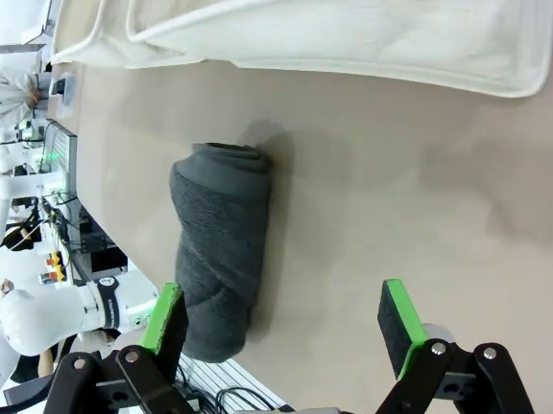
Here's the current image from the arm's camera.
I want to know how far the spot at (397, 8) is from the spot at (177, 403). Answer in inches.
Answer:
~5.6 in.
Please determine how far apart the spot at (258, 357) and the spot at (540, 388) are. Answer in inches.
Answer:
~10.5 in.
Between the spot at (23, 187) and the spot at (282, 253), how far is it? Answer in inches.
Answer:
~66.4 in.
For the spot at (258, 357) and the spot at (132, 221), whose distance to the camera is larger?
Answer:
The spot at (132, 221).
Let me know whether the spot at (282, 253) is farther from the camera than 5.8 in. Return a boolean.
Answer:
True
